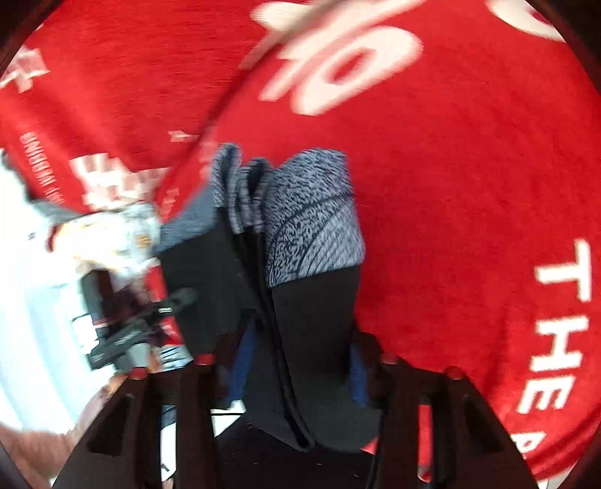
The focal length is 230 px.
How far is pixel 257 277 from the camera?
0.119 metres

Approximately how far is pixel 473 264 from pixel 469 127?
100mm

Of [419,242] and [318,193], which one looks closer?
[318,193]

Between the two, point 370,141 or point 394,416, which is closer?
point 394,416

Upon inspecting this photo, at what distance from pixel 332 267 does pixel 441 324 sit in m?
0.114

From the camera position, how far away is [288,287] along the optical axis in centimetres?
10.7

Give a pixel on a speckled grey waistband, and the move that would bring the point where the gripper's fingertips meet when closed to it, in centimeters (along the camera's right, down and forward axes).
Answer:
[312, 214], offset (0.6, -5.6, -2.0)

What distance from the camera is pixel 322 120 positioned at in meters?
0.207

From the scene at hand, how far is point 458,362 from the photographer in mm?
136

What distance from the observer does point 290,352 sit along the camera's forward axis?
0.369ft

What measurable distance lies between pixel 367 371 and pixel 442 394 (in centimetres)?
3.2

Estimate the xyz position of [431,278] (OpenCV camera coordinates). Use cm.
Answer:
(9.9, 1.6, 15.1)

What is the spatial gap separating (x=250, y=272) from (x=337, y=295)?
0.154 feet

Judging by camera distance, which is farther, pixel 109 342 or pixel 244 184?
pixel 109 342

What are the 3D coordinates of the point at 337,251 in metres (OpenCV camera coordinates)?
(0.018, -0.002, 0.105)

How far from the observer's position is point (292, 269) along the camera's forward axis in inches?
4.19

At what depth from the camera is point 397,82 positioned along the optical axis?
146 millimetres

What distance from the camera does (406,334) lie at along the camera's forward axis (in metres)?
0.167
